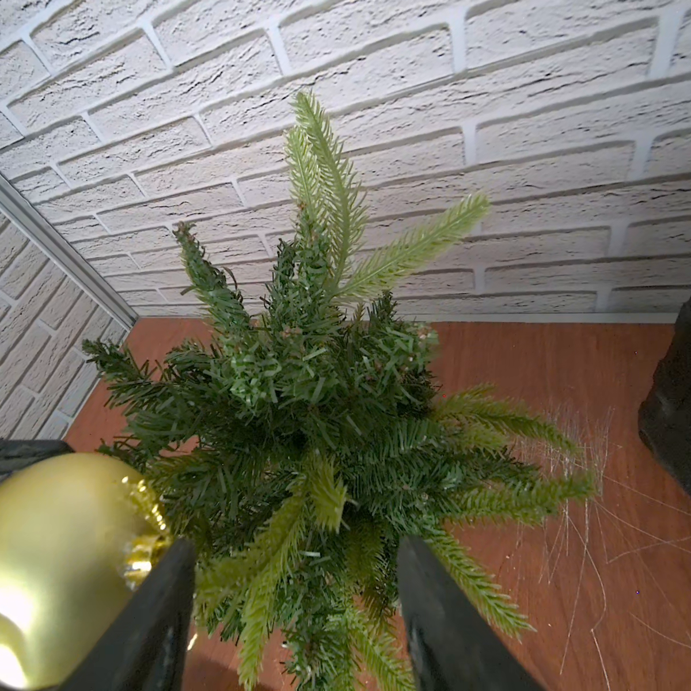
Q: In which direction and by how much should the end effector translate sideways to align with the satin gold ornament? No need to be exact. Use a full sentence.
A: The side offset from the fingertips to the satin gold ornament works out to 0.06 m left.
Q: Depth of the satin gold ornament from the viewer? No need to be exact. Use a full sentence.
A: The range from the camera to the satin gold ornament is 0.09 m.
